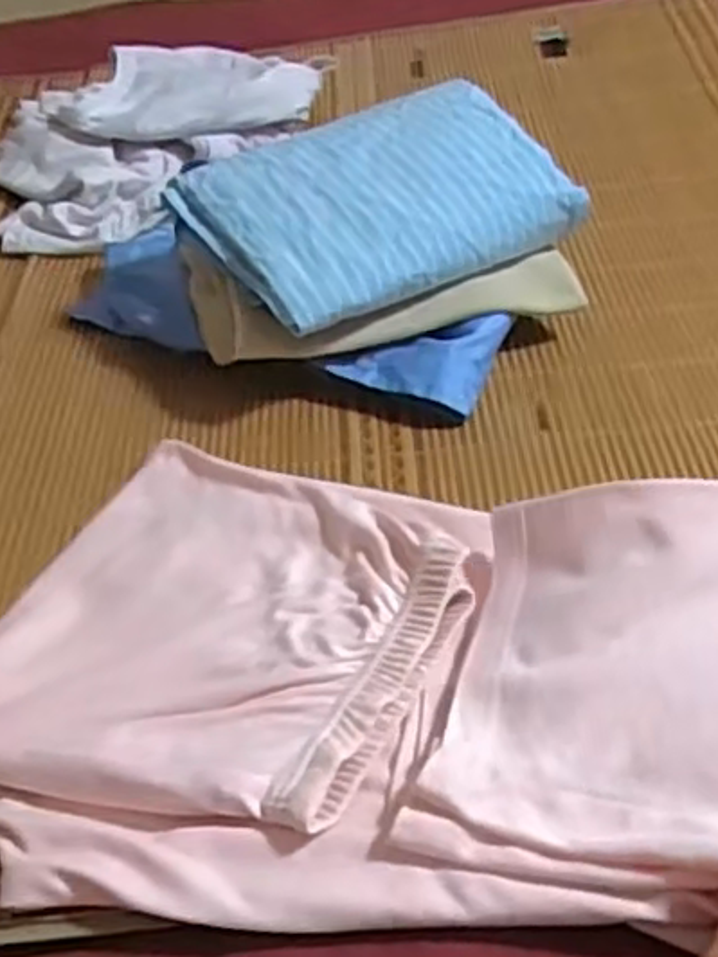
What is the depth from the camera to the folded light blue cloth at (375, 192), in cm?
73.5
